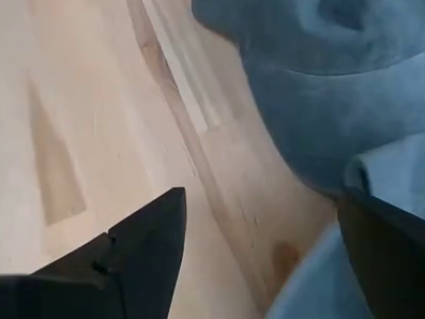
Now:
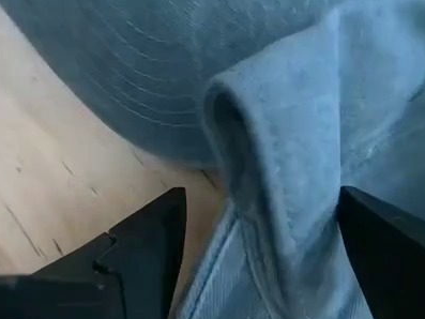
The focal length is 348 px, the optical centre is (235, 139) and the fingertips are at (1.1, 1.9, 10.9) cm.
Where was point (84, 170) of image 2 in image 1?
[274, 183]
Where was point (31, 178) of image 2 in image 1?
[249, 181]
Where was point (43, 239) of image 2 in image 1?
[248, 213]
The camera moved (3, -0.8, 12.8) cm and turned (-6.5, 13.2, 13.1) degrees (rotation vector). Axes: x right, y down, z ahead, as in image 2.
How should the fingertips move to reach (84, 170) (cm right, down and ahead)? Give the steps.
In image 1: (274, 183)
Lens distortion: small
With the camera's turn undone = (274, 183) rotated by (6.5, -13.2, -13.1) degrees = (199, 143)
Disparity in x = 199 - 84 = 115 px
Pixels from centre = 199 - 235 = -36 px
Depth = (focal length * move right - pixels from centre * move ahead) / disparity = (348 * 3 - (-36) * 12.8) / 115 = (1044 - (-460.8)) / 115 = 1504.8 / 115 = 13.1 cm
Right of the camera = (x - centre x) * depth / focal length = (84 - 235) * 13.1 / 348 = -5.7 cm
Down from the camera = (y - centre y) * depth / focal length = (170 - 139) * 13.1 / 348 = 1.2 cm
Offset = (right, down, depth) - fingertips = (-5.7, 1.2, 13.1) - (1.1, 1.9, 10.9) = (-6.8, -0.7, 2.2) cm
Between the fingers? no
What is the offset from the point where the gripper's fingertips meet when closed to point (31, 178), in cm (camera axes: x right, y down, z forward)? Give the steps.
In image 1: (249, 181)
Lens distortion: small
With the camera's turn undone = (249, 181) rotated by (6.5, -13.2, -13.1) degrees = (174, 147)
Disparity in x = 174 - 31 = 143 px
Pixels from centre = 174 - 235 = -61 px
Depth = (focal length * move right - pixels from centre * move ahead) / disparity = (348 * 3 - (-61) * 12.8) / 143 = (1044 - (-780.8)) / 143 = 1824.8 / 143 = 12.8 cm
Right of the camera = (x - centre x) * depth / focal length = (31 - 235) * 12.8 / 348 = -7.5 cm
Down from the camera = (y - centre y) * depth / focal length = (178 - 139) * 12.8 / 348 = 1.4 cm
Offset = (right, down, depth) - fingertips = (-7.5, 1.4, 12.8) - (1.1, 1.9, 10.9) = (-8.6, -0.5, 1.9) cm
Between the fingers? no
